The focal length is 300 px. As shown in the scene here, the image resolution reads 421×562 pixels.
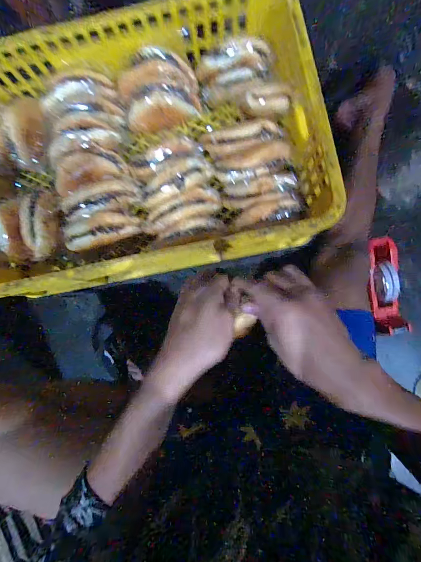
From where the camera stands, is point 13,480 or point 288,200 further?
point 13,480

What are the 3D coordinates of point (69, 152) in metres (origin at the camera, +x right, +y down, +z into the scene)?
(-0.256, -0.234, 0.548)

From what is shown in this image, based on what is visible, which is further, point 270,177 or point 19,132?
point 19,132

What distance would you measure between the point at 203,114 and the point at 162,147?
14.3cm

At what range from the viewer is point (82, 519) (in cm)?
27.7

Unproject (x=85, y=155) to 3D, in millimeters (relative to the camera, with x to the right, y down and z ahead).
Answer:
(-229, -231, 553)

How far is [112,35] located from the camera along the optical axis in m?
0.521

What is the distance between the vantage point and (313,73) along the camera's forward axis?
465 millimetres

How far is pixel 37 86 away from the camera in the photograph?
0.577 metres

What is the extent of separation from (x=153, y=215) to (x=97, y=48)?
12.20 inches

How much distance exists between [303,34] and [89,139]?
1.301 ft

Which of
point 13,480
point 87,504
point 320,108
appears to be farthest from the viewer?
point 13,480

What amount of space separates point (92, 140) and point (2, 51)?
0.205m

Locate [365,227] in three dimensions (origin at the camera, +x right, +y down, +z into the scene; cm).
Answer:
(30.7, -10.6, 59.6)

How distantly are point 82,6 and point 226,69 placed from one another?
251mm

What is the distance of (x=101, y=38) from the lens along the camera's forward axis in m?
0.521

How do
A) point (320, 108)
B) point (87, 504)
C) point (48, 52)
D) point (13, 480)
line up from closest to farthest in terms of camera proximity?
point (87, 504), point (320, 108), point (48, 52), point (13, 480)

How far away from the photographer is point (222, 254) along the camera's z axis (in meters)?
0.577

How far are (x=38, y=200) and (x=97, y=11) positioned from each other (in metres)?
0.328

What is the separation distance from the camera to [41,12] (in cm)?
48.5

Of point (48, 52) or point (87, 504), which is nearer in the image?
point (87, 504)

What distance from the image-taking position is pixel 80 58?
538 millimetres

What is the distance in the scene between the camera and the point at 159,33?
526 millimetres
